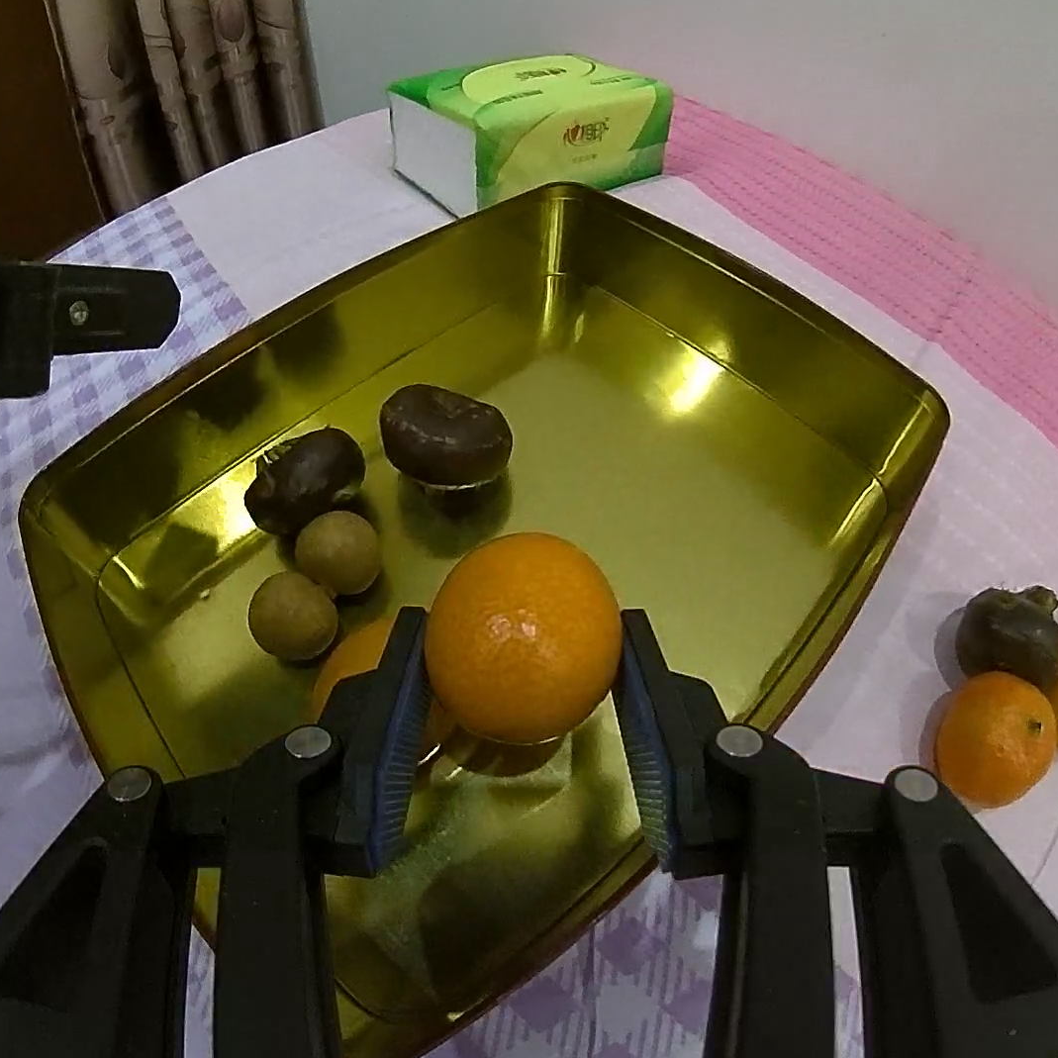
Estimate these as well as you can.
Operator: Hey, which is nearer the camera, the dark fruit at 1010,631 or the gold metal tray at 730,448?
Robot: The dark fruit is the nearer one.
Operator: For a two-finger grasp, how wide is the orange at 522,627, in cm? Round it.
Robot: I'd estimate 3 cm.
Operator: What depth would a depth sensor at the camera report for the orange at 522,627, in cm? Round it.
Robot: Estimated at 10 cm.
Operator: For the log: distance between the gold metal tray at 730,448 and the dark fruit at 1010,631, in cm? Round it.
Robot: They're about 12 cm apart.
